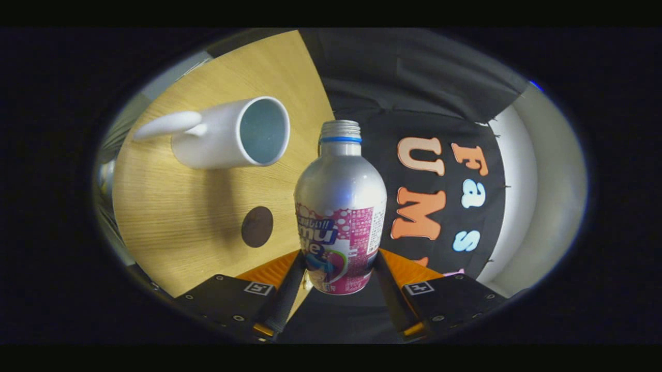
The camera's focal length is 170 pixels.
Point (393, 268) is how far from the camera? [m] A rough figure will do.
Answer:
0.10 metres or so.
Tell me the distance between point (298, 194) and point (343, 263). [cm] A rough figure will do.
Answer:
Somewhere around 7 centimetres.
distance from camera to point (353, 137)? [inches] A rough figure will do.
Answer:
The camera is 4 inches from point (353, 137).
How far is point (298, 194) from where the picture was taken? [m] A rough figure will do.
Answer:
Maybe 0.11 metres.
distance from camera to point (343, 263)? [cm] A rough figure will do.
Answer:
11 centimetres.
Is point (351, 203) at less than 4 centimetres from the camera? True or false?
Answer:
false
